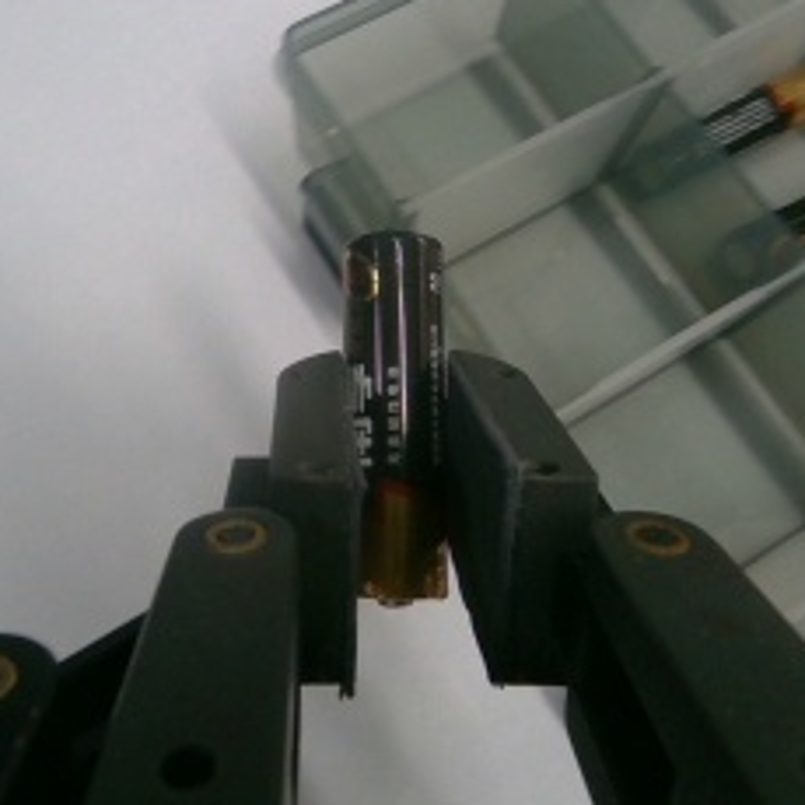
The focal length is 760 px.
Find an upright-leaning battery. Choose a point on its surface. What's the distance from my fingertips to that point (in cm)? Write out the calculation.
Where the fingertips would meet: at (384, 428), depth ≈ 11.2 cm
Upright-leaning battery: at (393, 260), depth ≈ 10.2 cm
Forward = object depth - fingertip depth = 10.2 - 11.2 = -1.0 cm
Right of the fingertips ≈ 0.1 cm
Down from the fingertips ≈ -2.3 cm
Straight-line distance = sqrt(forward^2 + right^2 + down^2) = sqrt((-1.0)^2 + 0.1^2 + (-2.3)^2) = 2.5 cm
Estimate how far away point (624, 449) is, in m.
0.176
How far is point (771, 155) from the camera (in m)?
0.195
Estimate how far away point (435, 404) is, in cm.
9.7
